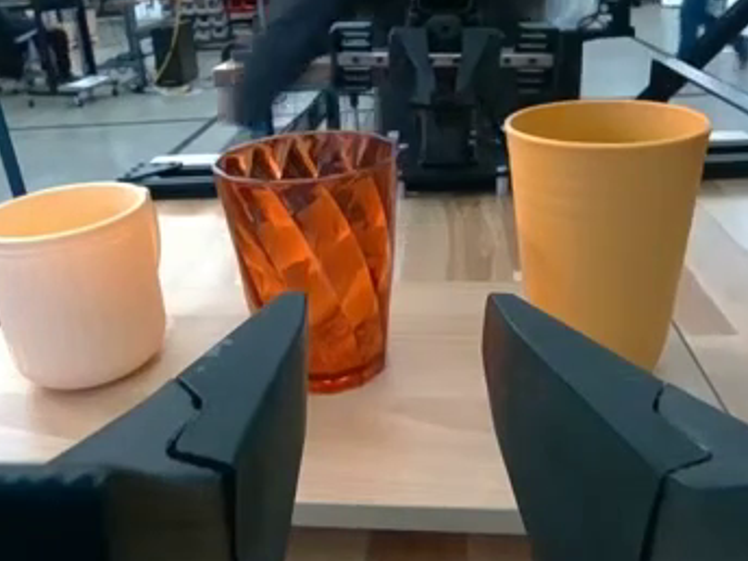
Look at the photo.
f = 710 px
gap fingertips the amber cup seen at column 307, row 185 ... 20.7 cm.
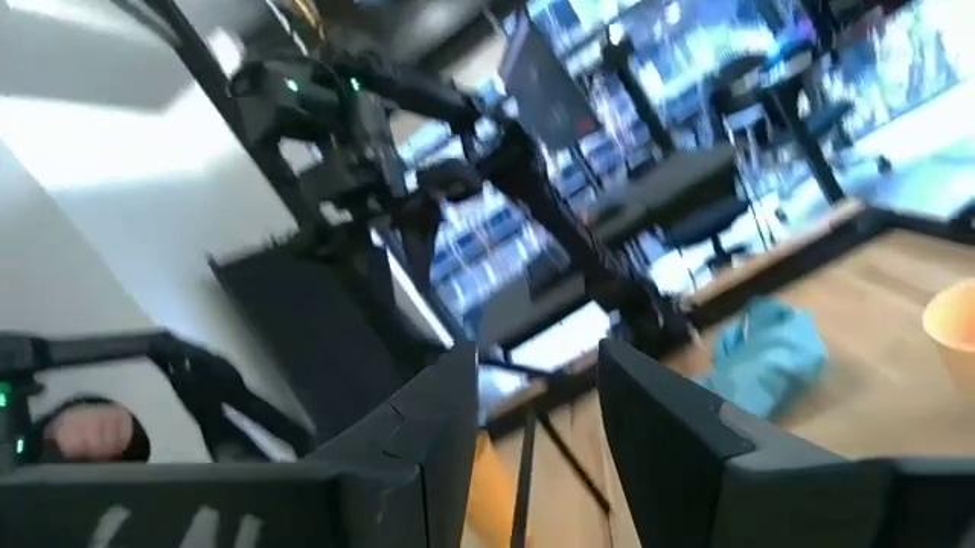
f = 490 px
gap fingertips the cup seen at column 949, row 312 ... 34.7 cm.
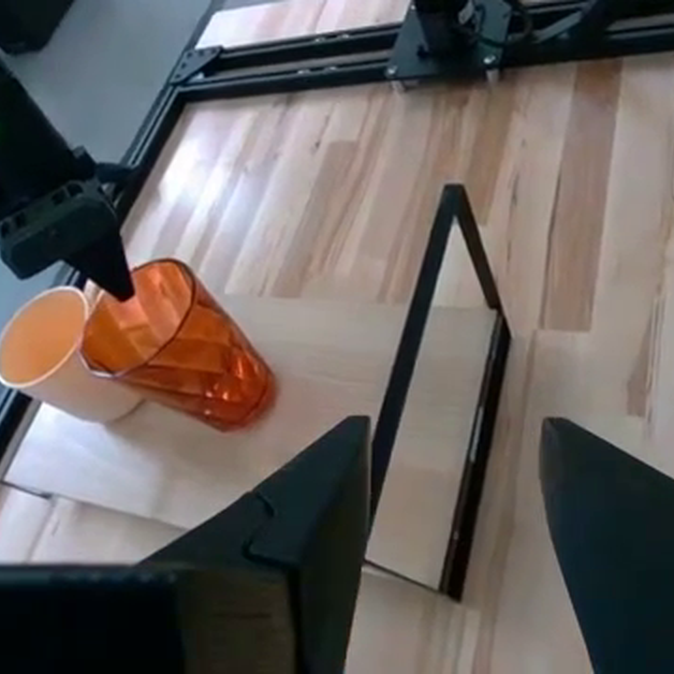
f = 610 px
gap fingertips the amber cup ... 30.9 cm.
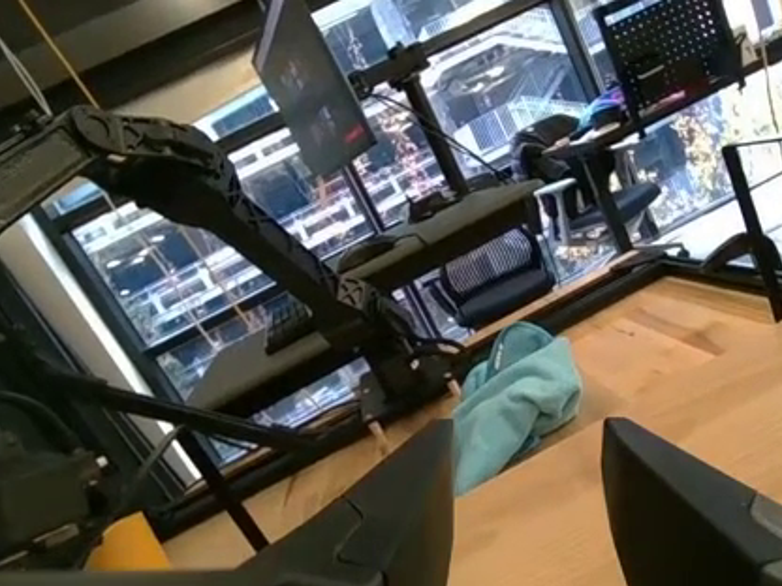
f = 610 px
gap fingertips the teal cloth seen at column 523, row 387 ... 40.9 cm.
